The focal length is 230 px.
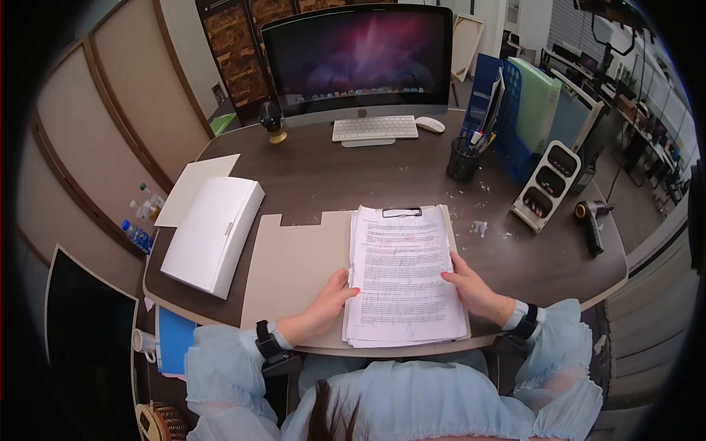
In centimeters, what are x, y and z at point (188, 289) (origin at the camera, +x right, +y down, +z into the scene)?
(-42.7, 17.8, 41.3)

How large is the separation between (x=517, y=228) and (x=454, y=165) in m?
0.244

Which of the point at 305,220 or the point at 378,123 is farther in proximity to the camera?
the point at 378,123

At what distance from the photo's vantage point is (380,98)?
40.30 inches

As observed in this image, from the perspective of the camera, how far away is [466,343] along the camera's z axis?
0.363m

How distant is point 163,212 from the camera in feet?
1.890

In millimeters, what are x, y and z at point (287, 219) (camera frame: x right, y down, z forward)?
(-188, 6, 552)

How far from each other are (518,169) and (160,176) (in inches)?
66.22

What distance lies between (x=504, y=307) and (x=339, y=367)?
395 millimetres

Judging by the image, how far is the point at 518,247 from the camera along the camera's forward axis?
0.451 m

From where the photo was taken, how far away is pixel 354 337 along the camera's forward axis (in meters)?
0.365

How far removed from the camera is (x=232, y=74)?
5.475ft

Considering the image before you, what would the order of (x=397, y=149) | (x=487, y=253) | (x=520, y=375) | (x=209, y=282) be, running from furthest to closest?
(x=397, y=149) > (x=487, y=253) > (x=209, y=282) > (x=520, y=375)

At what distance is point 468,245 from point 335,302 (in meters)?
0.325

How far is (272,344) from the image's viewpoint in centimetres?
28.7

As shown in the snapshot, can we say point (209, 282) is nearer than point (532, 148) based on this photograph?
Yes

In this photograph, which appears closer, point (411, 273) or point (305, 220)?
point (411, 273)

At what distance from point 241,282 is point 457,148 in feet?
2.083

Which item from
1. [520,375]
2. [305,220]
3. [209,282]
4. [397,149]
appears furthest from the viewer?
[397,149]

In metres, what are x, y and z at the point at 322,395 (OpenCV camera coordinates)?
(-0.056, 0.256, 0.245)

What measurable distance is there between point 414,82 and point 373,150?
629mm

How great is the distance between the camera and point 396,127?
0.704 metres

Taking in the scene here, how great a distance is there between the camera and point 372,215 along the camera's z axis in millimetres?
523
